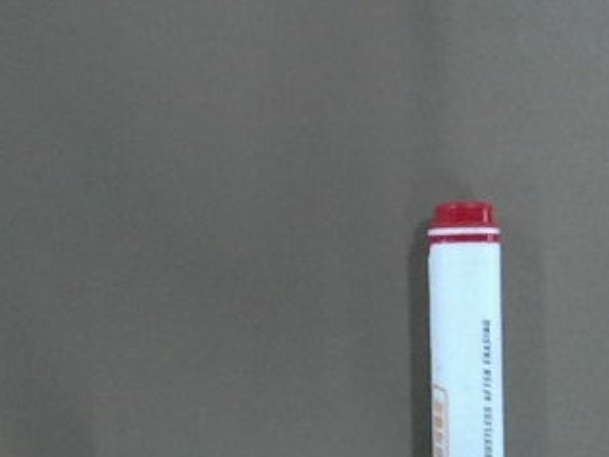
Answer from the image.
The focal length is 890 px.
How far away does the spot at (x=33, y=371) sit from the point where this was shot, in cm? Digits only.
20.1

What's the depth of the spot at (x=259, y=440) in this frame, in cm? Digits only.
19.8

Depth to the spot at (x=166, y=122), please. I need it in cm. Digits only.
20.3

Distance, the spot at (x=291, y=26) to the spot at (x=261, y=309), in cm? Digits only.
6.4

Estimate, in the real 3D scene, the distance from the spot at (x=166, y=122) to the spot at (x=33, y=371). I need it in cm. Digits only.
6.3

